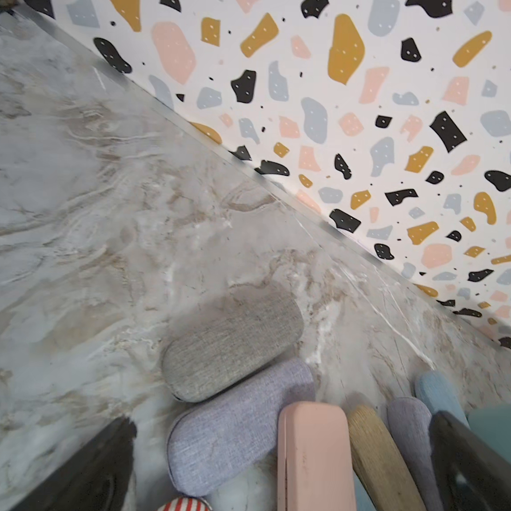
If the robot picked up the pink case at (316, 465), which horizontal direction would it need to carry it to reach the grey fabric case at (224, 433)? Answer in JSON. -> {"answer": "left"}
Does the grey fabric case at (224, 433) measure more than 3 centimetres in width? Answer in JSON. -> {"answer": true}
